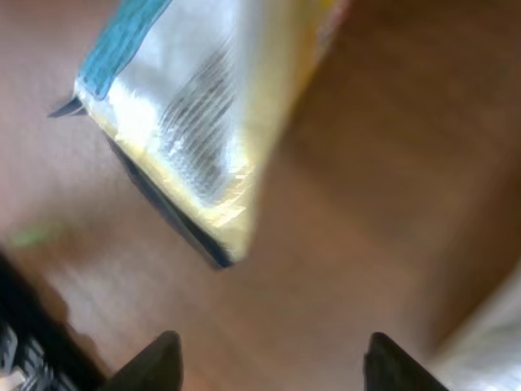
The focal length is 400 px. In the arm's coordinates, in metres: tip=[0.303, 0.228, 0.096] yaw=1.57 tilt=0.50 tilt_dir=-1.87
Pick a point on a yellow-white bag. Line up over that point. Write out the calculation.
Yellow-white bag: pixel (189, 109)
Where the gripper would land: (381, 222)
Error right in the image ≈ -0.068 m
Error up in the image ≈ 0.052 m
Image right, in the arm's axes = (cos(yaw), sin(yaw)) = (cos(1.57), sin(1.57)) = (0.001, 1.000)
Image up, in the arm's axes = (-sin(yaw), cos(yaw)) = (-1.000, 0.001)
Move = error right × image right + error up × image up = -0.068 × (0.001, 1.000) + 0.052 × (-1.000, 0.001) = (-0.052, -0.068) m
Target = tip + move = (0.303, 0.228) + (-0.052, -0.068) = (0.251, 0.160) m
Distance to move = √((-0.052)² + (-0.068)²) = 0.086 m
Lined up already (within 0.02 m)? 0.086 ≥ 0.02, so no
